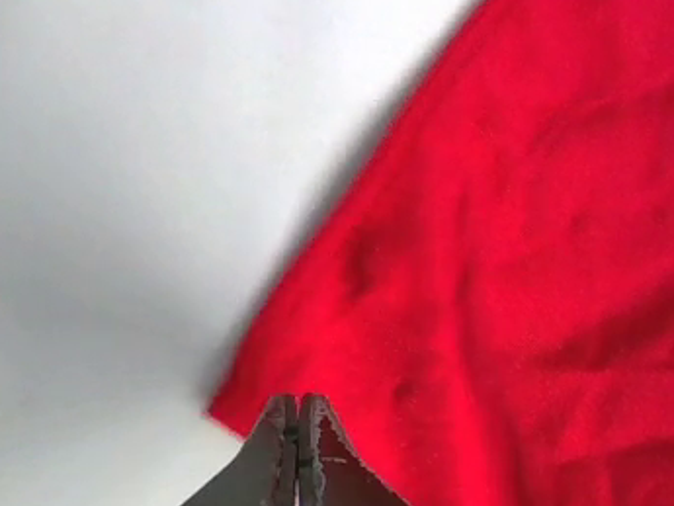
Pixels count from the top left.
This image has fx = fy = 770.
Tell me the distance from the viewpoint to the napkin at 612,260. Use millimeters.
It's roughly 216 millimeters from the lens.
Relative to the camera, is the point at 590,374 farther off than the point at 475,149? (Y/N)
Y
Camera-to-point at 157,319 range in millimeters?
Depth: 148 millimeters.
